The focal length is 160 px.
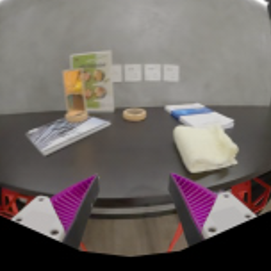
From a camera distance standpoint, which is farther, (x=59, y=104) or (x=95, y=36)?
(x=59, y=104)

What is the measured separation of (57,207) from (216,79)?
0.97 m

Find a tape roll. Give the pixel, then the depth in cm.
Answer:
(136, 114), 66.5 cm

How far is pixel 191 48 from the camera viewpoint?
0.72 m

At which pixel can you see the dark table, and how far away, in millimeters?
[127, 154], 456 millimeters

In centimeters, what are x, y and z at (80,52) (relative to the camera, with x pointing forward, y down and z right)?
(68.8, -42.1, -28.2)

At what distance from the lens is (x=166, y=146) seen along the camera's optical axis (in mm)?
485

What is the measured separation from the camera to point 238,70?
2.568 feet

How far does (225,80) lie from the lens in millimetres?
811

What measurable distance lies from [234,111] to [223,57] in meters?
0.33

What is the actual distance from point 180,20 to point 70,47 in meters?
0.62

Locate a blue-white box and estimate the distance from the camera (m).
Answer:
(200,114), 0.670 m

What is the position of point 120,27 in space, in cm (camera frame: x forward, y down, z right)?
(64.7, -53.9, -7.4)

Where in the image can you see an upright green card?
[93,80]

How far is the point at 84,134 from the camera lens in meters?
0.55

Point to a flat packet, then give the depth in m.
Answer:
[66,132], 0.553 m

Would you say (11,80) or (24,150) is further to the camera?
(11,80)

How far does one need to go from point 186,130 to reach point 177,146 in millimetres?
59

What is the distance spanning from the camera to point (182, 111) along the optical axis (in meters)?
0.71

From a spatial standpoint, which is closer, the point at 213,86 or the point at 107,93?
the point at 107,93

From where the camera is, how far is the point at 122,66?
73.8 centimetres

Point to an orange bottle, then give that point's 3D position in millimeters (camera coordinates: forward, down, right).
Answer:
[77,90], at (601, -185, -242)

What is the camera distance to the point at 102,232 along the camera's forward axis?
3.730 feet
